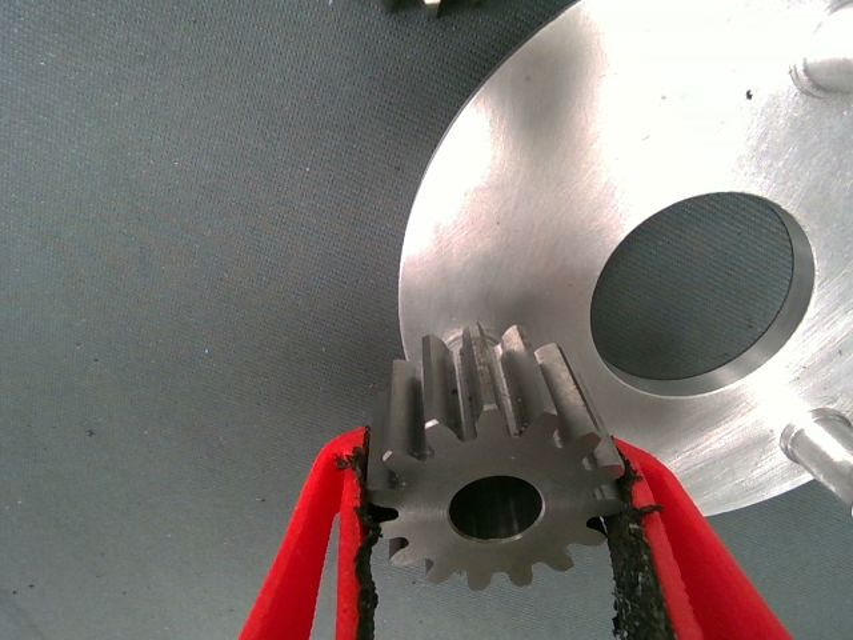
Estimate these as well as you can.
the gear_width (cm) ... 4
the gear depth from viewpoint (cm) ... 8
